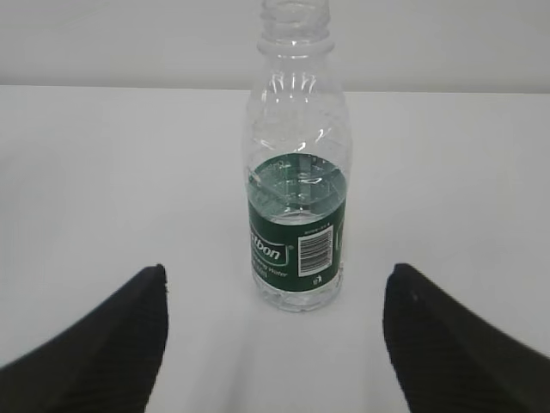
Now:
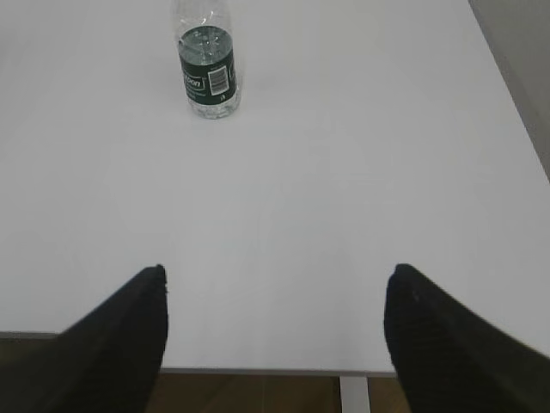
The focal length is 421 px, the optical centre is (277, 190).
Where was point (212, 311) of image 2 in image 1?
out of view
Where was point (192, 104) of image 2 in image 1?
[259, 284]
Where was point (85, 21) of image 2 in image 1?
[133, 143]
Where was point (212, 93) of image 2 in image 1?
[300, 272]
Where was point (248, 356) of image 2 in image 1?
out of view
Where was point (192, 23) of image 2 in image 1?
[279, 148]
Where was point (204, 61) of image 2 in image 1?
[292, 217]
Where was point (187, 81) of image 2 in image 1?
[257, 246]
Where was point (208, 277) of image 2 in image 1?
out of view
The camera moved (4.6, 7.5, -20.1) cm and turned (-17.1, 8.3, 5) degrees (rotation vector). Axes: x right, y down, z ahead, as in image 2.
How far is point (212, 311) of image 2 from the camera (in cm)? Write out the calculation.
In image 1: out of view, so can't triangulate
Depth by eye ≈ 33.9 cm
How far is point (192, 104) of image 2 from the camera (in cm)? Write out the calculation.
In image 1: (259, 284)
Lens distortion: small
With the camera's turn undone = (259, 284) rotated by (17.1, -8.3, -5) degrees = (201, 161)
Disparity in y = 161 - 104 = 57 px
Pixels from centre = 161 - 190 = -29 px
Depth = (focal length * move down - pixels from centre * move ahead) / disparity = (421 * 7.5 - (-29) * (-20.1)) / 57 = (3157.5 - 582.9) / 57 = 2574.6 / 57 = 45.2 cm
